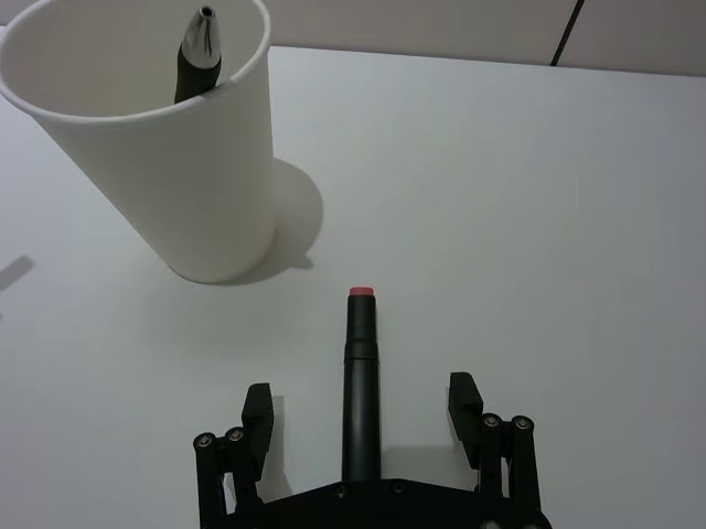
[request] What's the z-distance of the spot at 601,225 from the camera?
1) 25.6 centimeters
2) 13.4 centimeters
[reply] 1
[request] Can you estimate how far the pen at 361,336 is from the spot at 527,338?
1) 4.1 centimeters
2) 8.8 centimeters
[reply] 2
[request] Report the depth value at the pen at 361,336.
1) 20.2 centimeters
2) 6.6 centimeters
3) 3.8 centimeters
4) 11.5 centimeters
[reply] 1
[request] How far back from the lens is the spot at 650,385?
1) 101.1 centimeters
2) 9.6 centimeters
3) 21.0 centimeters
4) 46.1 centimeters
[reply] 3
